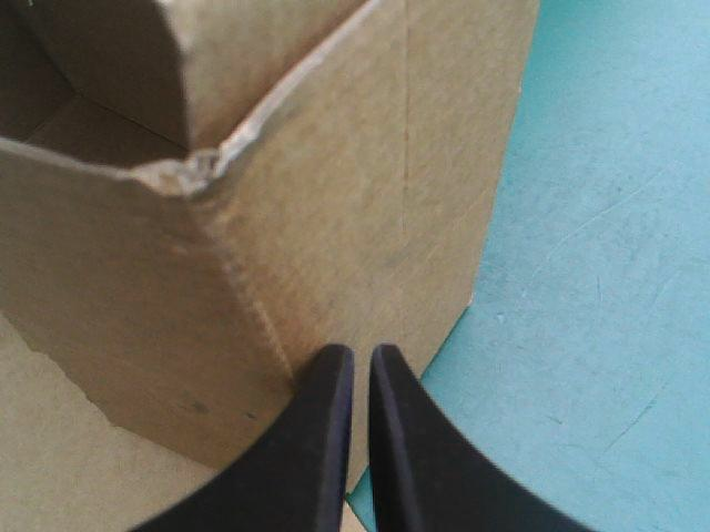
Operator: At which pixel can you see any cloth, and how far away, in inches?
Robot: not in frame
Operator: Which one's further back, the surface at <563, 391> or the surface at <156, 276>?
Robot: surface at <563, 391>
Operator: Give me the range from the camera to the surface at <406, 58>. (Unit: inches) Number only.
Robot: 3.9
